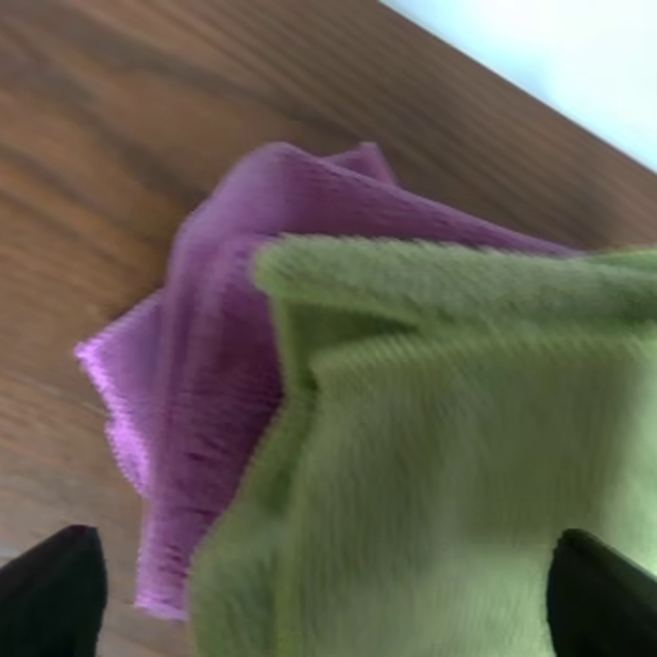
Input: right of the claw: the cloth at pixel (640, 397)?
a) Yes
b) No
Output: a
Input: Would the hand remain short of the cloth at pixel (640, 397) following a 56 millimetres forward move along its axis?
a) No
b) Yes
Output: a
